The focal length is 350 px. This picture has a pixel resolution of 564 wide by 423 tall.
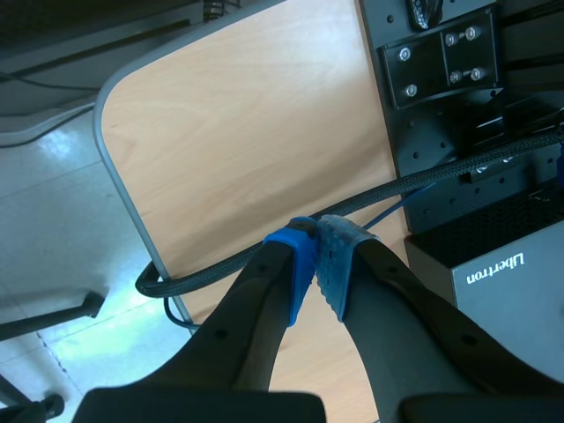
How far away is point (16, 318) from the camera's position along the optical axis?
107.0cm

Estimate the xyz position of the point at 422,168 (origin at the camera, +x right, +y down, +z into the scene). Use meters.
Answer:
(0.133, -0.048, 0.335)

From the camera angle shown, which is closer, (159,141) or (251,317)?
(251,317)

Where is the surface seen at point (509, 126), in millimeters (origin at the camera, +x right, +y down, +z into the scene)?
(183, -75, 279)

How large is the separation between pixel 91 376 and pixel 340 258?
4.545 feet

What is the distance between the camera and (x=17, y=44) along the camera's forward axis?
38.7 centimetres

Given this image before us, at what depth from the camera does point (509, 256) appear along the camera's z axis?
11.77 inches

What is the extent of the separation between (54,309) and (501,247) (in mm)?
1244

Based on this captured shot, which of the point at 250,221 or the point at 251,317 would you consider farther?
the point at 250,221

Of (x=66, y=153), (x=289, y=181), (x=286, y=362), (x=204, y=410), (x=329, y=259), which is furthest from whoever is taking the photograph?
(x=66, y=153)

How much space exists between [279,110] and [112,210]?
0.904m

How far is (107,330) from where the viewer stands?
1146 millimetres

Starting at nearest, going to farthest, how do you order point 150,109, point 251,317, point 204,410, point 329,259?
point 204,410, point 251,317, point 329,259, point 150,109

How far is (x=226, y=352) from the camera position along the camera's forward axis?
0.215ft

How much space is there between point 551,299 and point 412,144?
7.75 inches

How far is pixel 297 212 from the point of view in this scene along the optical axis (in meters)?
0.327

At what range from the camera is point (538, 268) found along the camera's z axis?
31.0 centimetres

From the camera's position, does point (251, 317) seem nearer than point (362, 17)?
Yes

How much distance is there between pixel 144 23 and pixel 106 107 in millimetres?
231

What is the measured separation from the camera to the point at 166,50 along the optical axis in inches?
10.44

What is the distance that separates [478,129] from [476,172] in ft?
0.137

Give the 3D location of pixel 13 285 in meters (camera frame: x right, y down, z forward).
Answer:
(-0.823, 0.206, 1.041)

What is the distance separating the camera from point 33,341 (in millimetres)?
1106
